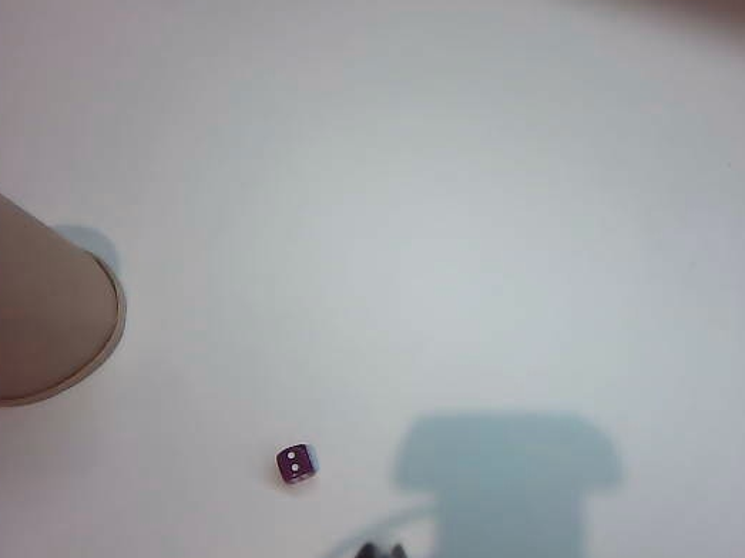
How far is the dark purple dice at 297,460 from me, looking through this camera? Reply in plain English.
Relative to the camera, the dark purple dice at 297,460 sits at a depth of 25.5 centimeters.
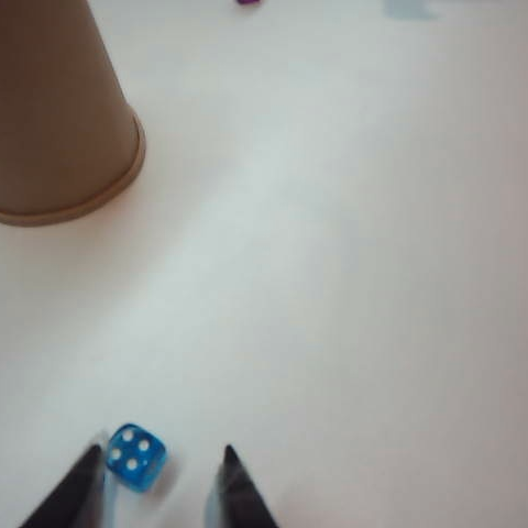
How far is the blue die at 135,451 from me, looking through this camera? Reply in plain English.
Relative to the camera, the blue die at 135,451 sits at a depth of 11.8 centimeters.
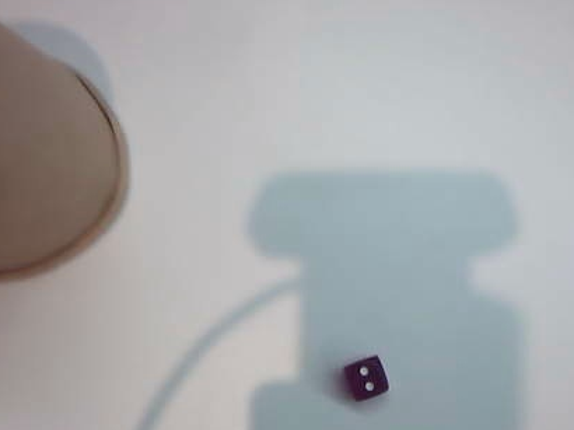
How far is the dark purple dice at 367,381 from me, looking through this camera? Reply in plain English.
Relative to the camera, the dark purple dice at 367,381 sits at a depth of 19.7 centimeters.
